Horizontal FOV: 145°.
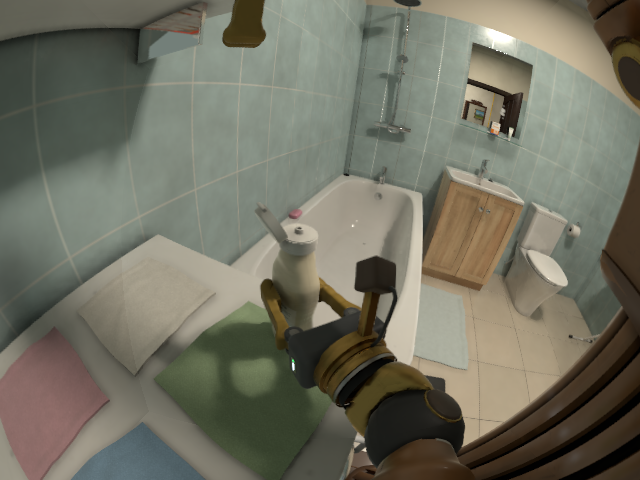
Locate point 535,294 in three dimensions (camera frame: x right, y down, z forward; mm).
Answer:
(1658, 419, 1420)

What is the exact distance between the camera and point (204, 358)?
29.0 centimetres

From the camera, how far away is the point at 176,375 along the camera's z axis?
257 millimetres

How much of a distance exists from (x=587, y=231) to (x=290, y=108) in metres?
2.786

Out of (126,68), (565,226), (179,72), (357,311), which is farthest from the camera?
(565,226)

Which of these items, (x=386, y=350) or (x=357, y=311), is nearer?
(x=386, y=350)

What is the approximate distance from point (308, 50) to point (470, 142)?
1452 millimetres

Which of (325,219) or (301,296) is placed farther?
(325,219)

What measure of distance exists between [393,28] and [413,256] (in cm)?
178.4

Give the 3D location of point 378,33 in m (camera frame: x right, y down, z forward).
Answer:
(0.468, -1.650, 1.514)

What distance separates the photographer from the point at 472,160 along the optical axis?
5.675ft

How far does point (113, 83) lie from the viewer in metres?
0.308

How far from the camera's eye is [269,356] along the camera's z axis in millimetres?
312

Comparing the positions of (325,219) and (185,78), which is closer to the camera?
(185,78)

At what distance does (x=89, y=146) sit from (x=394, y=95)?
2.006 meters

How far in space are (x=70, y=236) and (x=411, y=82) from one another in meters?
2.163

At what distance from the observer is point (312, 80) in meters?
1.098

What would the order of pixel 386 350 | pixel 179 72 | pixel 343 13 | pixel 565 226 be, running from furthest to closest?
pixel 565 226 → pixel 343 13 → pixel 179 72 → pixel 386 350

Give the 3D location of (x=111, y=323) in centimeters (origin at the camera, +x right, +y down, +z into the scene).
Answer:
(-33.4, 13.4, 29.3)

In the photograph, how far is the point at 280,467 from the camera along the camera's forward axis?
185 millimetres

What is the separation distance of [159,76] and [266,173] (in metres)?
0.624

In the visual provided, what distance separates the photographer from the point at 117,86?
0.320 metres

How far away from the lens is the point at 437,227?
66.34 inches
